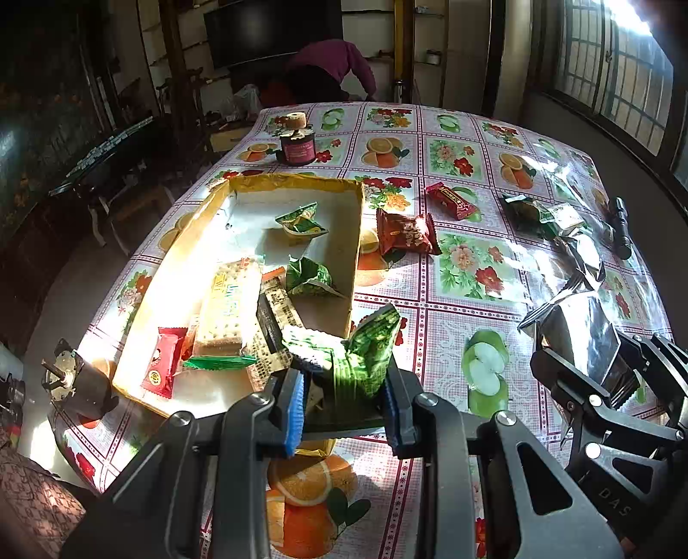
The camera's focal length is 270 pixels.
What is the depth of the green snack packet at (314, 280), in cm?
23.6
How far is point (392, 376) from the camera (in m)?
0.090
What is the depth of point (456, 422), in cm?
6.2
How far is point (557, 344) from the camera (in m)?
0.100
